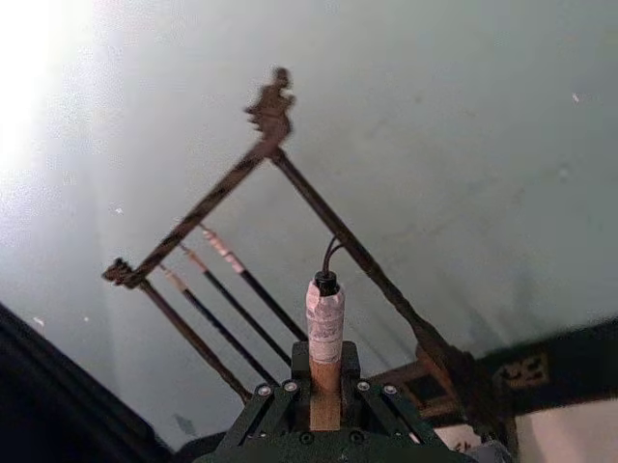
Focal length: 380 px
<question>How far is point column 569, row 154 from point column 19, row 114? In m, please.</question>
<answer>0.692 m</answer>
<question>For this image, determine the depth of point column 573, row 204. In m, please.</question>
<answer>0.335 m</answer>
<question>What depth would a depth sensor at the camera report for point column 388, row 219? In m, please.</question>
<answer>0.412 m</answer>
